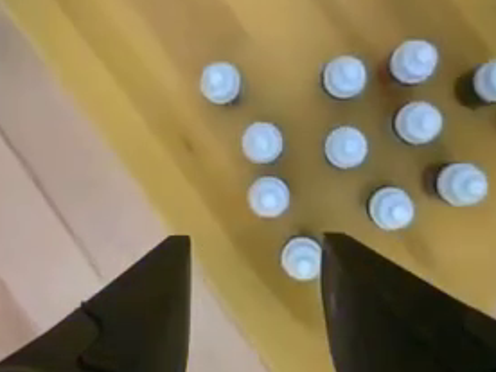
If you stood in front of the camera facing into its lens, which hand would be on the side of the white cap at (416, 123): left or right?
left

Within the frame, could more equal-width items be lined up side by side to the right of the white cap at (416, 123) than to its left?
no

